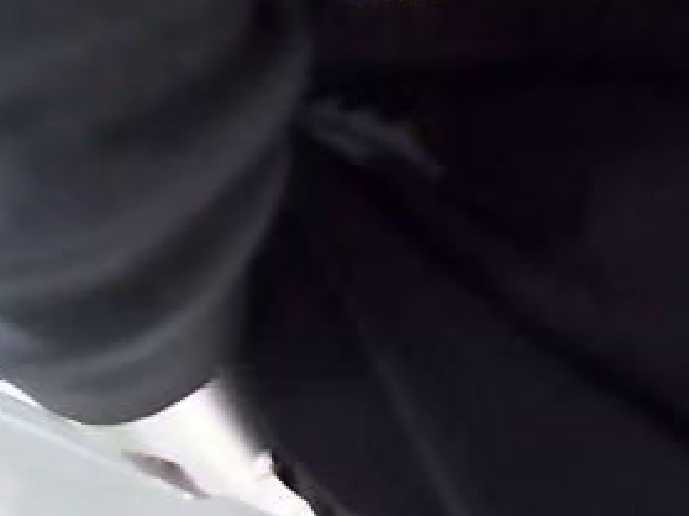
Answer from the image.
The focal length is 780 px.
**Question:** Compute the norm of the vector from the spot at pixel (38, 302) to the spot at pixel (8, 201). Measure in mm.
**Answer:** 18 millimetres

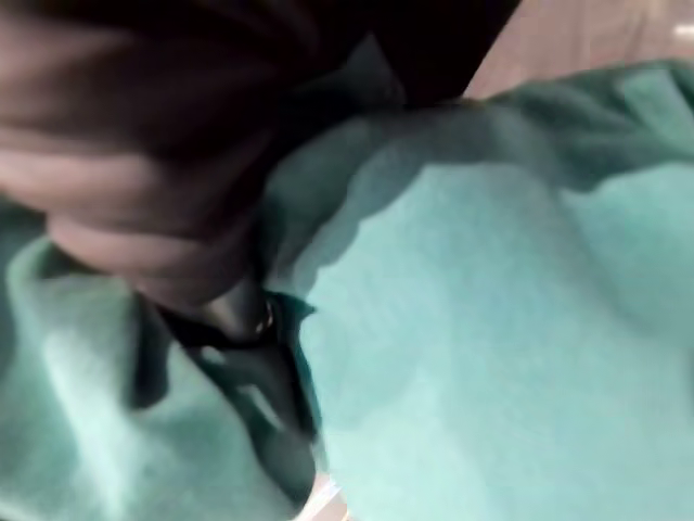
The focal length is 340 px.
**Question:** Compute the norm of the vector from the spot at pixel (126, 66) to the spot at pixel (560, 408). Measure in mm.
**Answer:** 98 millimetres

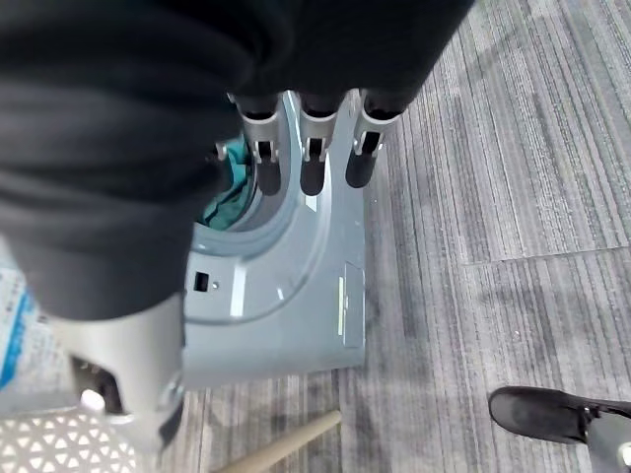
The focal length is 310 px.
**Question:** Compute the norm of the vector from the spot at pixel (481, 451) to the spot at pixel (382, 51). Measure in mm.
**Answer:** 611 millimetres

